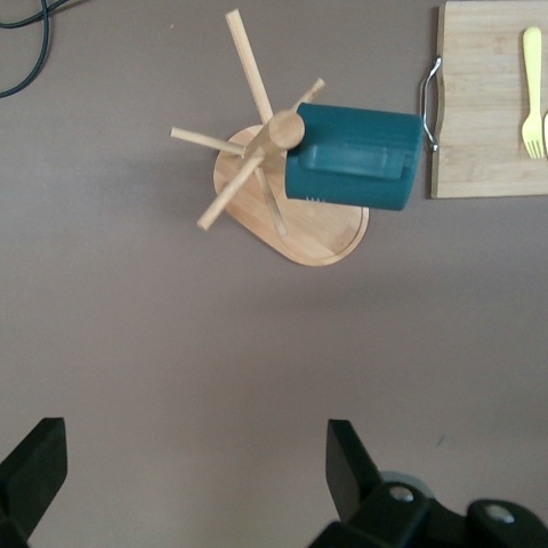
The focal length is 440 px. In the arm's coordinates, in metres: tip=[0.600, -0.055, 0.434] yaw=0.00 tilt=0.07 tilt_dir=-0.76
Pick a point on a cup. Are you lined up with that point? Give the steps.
Cup: at (352, 160)
Where the gripper would land: (201, 282)
Error right in the picture ≈ 0.113 m
Error up in the picture ≈ 0.123 m
Picture right, in the arm's axes = (cos(yaw), sin(yaw)) = (cos(0.00), sin(0.00)) = (1.000, 0.000)
Picture up, in the arm's axes = (-sin(yaw), cos(yaw)) = (0.000, 1.000)
Move = error right × picture right + error up × picture up = 0.113 × (1.000, 0.000) + 0.123 × (0.000, 1.000) = (0.113, 0.123) m
New position = tip + move = (0.600, -0.055) + (0.113, 0.123) = (0.713, 0.068) m
Distance to move = √(0.113² + 0.123²) = 0.167 m
Lined up (within 0.02 m)? 0.167 ≥ 0.02, so no
